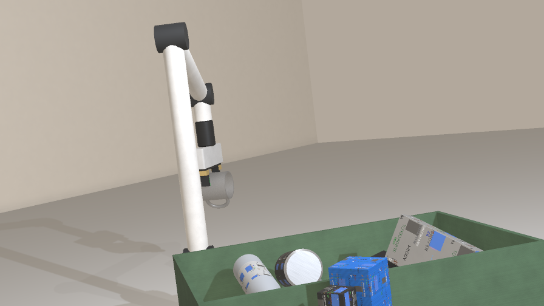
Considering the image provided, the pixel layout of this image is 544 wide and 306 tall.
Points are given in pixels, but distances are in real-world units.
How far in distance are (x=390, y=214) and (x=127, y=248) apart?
94.7cm

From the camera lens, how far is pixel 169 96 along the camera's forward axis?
1536 millimetres

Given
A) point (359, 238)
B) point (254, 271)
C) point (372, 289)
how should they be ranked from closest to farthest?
point (372, 289) → point (254, 271) → point (359, 238)

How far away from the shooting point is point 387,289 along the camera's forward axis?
106.9 centimetres

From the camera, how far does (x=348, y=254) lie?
5.016 feet

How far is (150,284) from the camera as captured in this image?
1.928m

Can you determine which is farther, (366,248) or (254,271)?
(366,248)

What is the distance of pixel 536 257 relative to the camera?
3.915 ft

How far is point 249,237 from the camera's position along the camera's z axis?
7.942 ft

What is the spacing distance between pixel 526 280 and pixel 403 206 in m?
1.493

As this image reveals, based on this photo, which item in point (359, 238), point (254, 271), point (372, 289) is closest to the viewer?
point (372, 289)

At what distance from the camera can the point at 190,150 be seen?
153.7cm

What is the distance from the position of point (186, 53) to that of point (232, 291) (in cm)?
54.4

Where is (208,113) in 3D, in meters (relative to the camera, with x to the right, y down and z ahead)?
(-0.170, -0.105, 1.895)

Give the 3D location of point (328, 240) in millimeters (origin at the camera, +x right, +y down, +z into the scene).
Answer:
(121, 187, 1517)

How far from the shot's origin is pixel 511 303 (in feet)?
3.891

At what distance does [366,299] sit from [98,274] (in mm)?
1289

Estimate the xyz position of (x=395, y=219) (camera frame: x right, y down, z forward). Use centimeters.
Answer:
(27.2, 14.6, 155.1)

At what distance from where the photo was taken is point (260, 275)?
1.289 meters

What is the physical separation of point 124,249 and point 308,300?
150.1 centimetres

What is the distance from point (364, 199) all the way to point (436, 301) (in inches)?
71.04

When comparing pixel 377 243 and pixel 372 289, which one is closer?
pixel 372 289

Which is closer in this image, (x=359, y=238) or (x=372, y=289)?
(x=372, y=289)
